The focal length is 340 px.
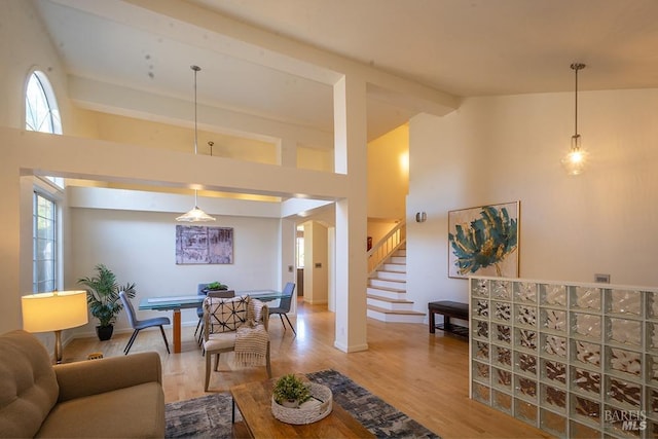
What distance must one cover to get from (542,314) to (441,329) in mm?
3308

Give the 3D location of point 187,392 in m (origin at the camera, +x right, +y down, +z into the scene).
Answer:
(-1.42, 1.74, 3.38)

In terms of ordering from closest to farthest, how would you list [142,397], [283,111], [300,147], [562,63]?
[142,397] → [562,63] → [283,111] → [300,147]

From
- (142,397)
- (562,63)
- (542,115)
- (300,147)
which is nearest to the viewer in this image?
(142,397)

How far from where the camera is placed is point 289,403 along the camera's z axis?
2.15 m

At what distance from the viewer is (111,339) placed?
5.43 metres

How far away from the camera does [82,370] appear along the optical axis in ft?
7.79

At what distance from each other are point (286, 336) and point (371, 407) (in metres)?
2.67

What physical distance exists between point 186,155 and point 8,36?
1.89 metres

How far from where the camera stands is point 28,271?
329 cm

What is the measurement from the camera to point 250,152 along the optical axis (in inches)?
323

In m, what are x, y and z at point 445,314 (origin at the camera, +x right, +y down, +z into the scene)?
(1.89, 1.53, 5.44)

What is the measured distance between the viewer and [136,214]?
6.21 metres

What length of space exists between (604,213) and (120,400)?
207 inches

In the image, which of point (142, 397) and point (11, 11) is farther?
point (11, 11)

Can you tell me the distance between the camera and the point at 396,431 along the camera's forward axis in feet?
8.72

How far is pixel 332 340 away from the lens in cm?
525

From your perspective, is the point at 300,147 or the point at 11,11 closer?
the point at 11,11

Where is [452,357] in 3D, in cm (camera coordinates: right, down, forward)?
(164, 182, 445)

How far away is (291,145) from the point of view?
7266 millimetres

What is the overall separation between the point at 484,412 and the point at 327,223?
5.24 metres

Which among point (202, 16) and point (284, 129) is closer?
point (202, 16)

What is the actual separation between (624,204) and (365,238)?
3.12 meters
